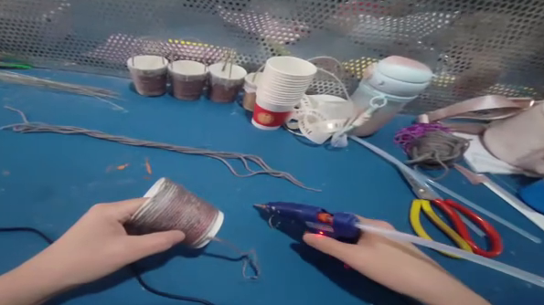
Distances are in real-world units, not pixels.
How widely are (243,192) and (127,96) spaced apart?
1.099ft

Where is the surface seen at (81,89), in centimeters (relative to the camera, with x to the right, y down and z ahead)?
(-35.0, -15.6, 47.4)

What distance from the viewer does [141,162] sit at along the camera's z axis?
377mm

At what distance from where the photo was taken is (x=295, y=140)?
0.505 metres

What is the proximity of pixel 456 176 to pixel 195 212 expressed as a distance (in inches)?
17.73

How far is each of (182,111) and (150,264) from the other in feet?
1.116

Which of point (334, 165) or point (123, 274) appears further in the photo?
point (334, 165)

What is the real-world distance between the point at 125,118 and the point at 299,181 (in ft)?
1.017

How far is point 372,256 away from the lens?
273 millimetres

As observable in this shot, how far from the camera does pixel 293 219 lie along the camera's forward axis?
31.7cm

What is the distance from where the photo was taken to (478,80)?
76.6 cm

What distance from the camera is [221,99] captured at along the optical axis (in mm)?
536

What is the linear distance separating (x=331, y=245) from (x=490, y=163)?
0.432 meters

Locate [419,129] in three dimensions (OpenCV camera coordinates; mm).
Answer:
(253, -51, 577)

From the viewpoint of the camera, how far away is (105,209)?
0.669ft

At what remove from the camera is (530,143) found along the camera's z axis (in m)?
0.552

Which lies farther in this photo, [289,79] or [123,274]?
[289,79]

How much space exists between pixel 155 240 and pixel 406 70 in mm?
447

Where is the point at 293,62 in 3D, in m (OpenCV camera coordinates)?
(0.026, -0.169, 0.431)

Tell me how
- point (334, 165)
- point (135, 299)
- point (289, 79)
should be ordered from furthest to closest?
point (334, 165)
point (289, 79)
point (135, 299)

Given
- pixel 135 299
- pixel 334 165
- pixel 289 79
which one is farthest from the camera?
pixel 334 165

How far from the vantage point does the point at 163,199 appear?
228 millimetres

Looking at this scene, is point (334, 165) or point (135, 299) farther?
point (334, 165)
